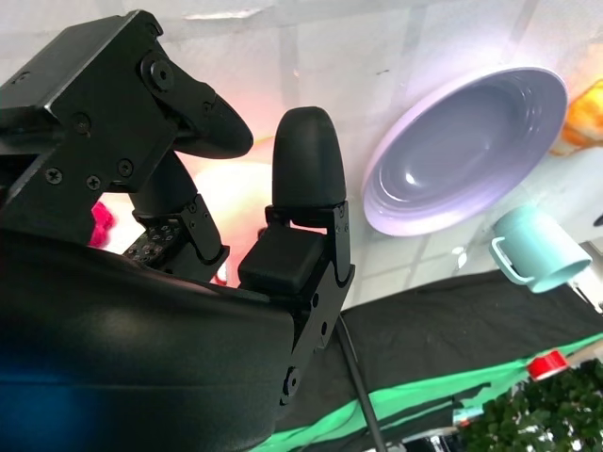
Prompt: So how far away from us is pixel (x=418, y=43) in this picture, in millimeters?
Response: 260 mm.

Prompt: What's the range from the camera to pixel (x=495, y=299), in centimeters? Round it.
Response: 98 cm.

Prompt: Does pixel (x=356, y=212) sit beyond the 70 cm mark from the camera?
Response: Nope.

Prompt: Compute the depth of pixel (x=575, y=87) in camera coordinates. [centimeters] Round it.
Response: 35 cm.

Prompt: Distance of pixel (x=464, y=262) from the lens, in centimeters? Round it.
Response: 60 cm.

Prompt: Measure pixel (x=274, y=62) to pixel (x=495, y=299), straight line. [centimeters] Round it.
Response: 96 cm.

